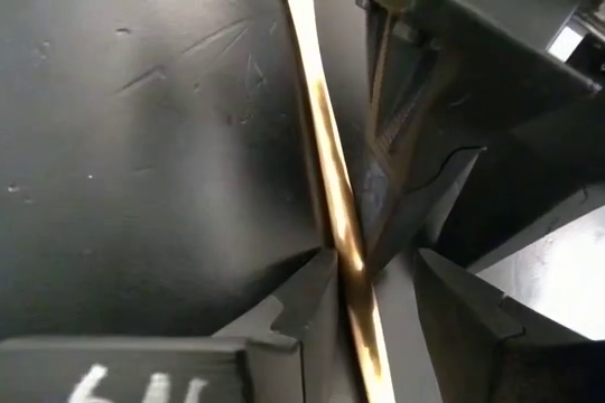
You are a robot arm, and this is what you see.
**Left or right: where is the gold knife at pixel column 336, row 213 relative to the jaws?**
left

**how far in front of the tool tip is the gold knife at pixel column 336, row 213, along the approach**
approximately 0.5 centimeters

